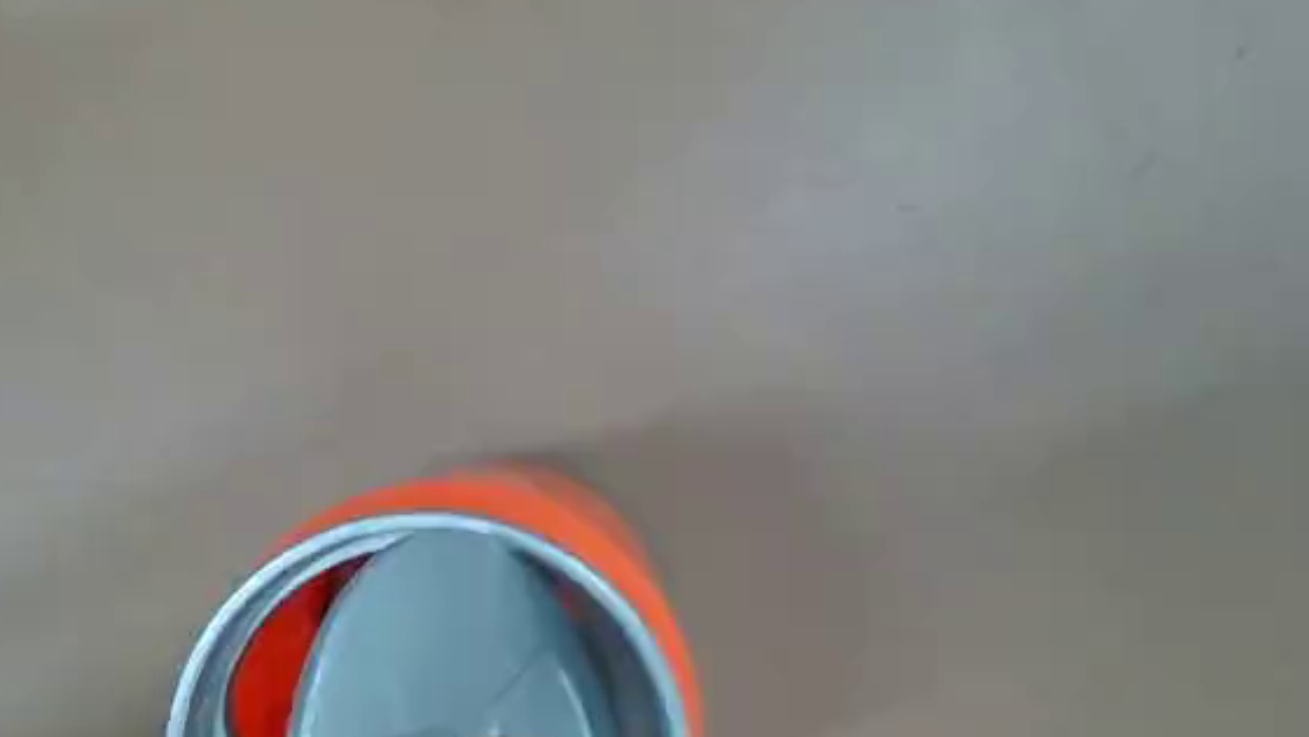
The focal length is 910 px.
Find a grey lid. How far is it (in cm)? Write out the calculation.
Location: (447, 646)
Opposite edges: (290, 730), (597, 669)
Span in pixels = sqrt((597 - 290)^2 + (730 - 669)^2) = 313 px
True span ≈ 9.4 cm
Distance from the camera = focal length * true span / span in pixels = 910 * 9.4 / 313 = 27.3 cm
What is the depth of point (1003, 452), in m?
0.473
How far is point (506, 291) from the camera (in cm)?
47.7
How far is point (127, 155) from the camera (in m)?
0.479
